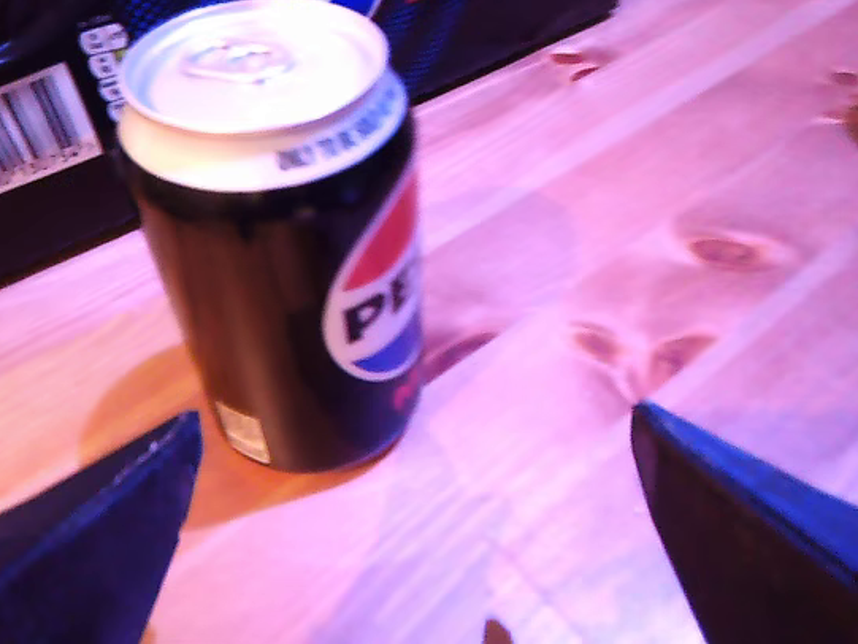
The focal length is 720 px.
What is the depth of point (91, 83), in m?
0.243
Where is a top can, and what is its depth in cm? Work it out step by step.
Location: (249, 65)
Opposite edges: (122, 77), (387, 55)
Apparent size = sqrt((387 - 122)^2 + (77 - 55)^2) = 266 px
True size ≈ 5.2 cm
Depth = focal length * true size / apparent size = 720 * 5.2 / 266 = 14.1 cm
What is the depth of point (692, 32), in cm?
38.0
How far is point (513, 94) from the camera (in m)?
0.345
